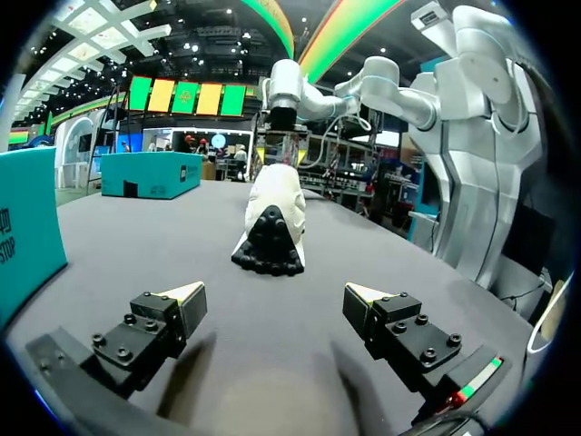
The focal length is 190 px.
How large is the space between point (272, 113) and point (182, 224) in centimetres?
33.8

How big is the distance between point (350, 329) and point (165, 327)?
144 mm

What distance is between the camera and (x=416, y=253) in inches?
12.82

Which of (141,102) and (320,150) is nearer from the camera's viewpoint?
(320,150)

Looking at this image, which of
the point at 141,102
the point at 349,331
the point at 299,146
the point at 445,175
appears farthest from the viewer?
the point at 141,102

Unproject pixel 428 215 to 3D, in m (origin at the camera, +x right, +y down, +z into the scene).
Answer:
(1.072, -0.013, 1.128)

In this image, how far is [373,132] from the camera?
100.07 inches

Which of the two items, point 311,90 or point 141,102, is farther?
point 141,102

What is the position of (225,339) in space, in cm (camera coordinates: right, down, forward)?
(-4.3, 8.9, 11.6)

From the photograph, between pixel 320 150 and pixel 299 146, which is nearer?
pixel 299 146

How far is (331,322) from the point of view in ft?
0.48

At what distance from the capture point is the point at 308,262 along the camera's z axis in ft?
0.85

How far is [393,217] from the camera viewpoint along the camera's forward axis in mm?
3935

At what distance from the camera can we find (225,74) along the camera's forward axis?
14.227 feet

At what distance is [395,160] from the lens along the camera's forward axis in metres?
4.14

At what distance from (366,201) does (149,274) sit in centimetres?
331.6

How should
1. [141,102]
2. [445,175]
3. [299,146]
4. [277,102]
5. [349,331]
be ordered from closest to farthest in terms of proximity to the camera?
[349,331] < [277,102] < [299,146] < [445,175] < [141,102]

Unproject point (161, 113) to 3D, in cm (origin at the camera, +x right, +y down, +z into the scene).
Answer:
(-351.8, -296.1, 408.7)

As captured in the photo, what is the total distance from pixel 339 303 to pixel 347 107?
2.952 ft

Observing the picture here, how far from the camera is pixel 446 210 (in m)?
0.56

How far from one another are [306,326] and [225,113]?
579.5cm

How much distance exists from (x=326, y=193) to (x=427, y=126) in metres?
2.33

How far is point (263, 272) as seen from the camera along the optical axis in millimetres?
216
